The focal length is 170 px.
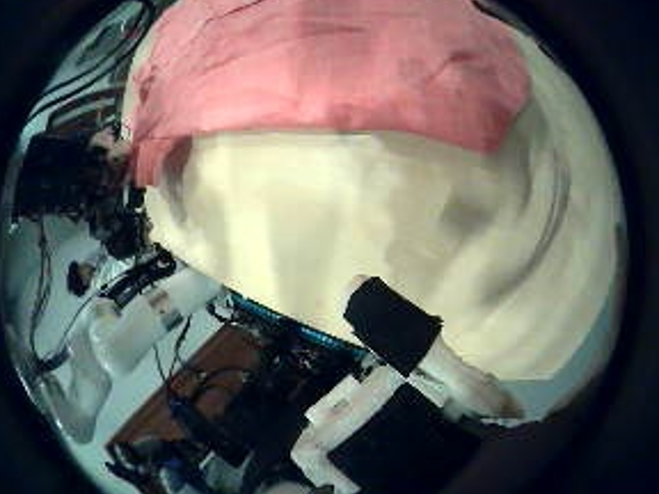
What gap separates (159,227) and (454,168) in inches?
21.21

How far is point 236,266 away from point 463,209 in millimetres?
270

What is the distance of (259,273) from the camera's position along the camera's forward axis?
0.710 feet

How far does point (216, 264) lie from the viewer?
25.0cm

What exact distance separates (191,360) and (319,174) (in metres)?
1.80

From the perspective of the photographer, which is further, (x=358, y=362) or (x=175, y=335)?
(x=175, y=335)

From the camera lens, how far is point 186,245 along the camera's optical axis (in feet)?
0.89

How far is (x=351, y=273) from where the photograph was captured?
167mm

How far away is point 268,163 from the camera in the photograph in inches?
5.81

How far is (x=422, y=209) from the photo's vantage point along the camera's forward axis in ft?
0.40

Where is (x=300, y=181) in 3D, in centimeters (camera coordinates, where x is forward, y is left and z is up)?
(14.6, 2.4, 5.8)

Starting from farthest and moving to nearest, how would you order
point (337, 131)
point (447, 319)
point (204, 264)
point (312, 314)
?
point (204, 264) > point (312, 314) > point (447, 319) > point (337, 131)

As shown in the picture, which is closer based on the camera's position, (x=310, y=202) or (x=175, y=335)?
(x=310, y=202)

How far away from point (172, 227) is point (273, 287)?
10.53 inches

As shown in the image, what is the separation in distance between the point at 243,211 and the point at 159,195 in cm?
26.7

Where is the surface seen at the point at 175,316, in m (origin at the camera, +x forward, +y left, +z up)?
(0.235, 0.292, -0.133)

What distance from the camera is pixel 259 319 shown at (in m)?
0.37

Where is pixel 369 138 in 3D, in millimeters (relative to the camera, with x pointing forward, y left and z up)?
(114, -31, 79)

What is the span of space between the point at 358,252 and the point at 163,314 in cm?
35.1

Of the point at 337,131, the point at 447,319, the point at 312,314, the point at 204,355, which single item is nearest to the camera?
the point at 337,131

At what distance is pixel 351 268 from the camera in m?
0.17

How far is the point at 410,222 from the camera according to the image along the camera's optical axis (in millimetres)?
129
